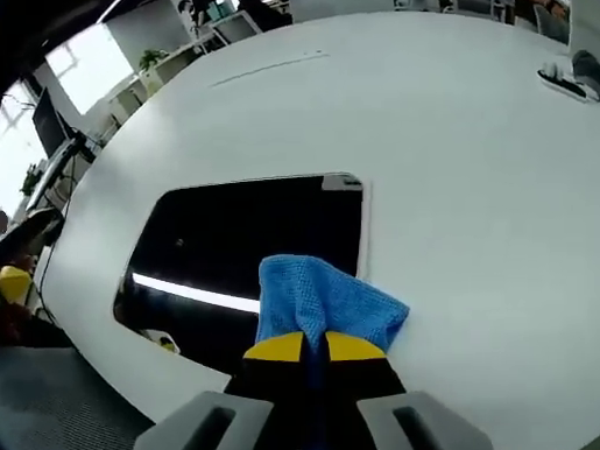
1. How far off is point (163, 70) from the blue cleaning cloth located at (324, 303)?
The vector from the blue cleaning cloth located at (324, 303) to point (163, 70) has a length of 168.8 inches.
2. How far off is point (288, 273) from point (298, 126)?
The vector from point (298, 126) to point (288, 273) has a length of 7.3 inches.
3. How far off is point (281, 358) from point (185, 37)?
The vector from point (185, 37) to point (281, 358) has a length of 230.2 inches.
